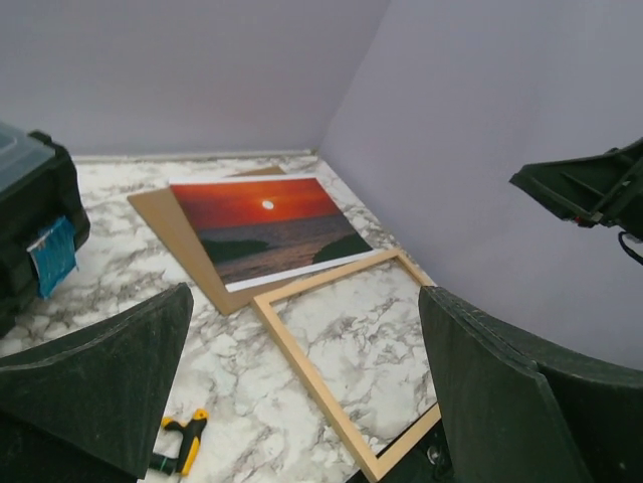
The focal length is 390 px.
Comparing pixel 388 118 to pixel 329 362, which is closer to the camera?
pixel 329 362

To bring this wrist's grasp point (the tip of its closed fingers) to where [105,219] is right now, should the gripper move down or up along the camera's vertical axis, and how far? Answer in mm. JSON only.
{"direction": "up", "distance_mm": 64}

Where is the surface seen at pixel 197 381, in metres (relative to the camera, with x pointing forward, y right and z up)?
(0.549, -0.178, -0.190)

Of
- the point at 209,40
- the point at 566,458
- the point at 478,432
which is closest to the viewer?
the point at 566,458

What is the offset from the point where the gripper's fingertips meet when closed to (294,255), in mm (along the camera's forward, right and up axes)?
(665, -54, 1)

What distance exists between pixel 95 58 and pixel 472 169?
0.768 m

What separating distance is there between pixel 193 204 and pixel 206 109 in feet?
0.733

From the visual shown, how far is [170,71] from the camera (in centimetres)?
74.0

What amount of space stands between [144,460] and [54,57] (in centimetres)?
72.0

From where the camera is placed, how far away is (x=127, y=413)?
9.8 centimetres

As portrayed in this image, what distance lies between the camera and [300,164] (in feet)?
3.594

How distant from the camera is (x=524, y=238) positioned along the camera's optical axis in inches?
32.99

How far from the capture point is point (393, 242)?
3.344ft

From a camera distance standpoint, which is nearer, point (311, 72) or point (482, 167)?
point (482, 167)

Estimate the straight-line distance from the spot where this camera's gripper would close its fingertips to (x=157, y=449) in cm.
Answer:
43.8

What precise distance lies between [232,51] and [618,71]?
711 mm

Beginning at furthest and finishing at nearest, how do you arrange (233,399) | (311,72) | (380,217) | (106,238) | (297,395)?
(380,217)
(311,72)
(106,238)
(297,395)
(233,399)

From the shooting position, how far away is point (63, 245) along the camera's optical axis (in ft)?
1.539

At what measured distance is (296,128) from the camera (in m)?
1.079

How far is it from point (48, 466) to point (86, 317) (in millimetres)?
553

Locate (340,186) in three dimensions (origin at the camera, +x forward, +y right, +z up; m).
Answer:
(1.099, 0.044, 0.166)

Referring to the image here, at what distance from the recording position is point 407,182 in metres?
1.011

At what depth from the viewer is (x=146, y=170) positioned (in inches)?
31.61

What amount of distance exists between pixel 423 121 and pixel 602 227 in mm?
445

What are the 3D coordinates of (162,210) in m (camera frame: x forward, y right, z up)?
(0.742, -0.307, 0.067)

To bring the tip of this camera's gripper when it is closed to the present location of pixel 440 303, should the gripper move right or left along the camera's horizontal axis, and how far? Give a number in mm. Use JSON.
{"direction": "right", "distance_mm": 43}

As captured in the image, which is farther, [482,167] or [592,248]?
[482,167]
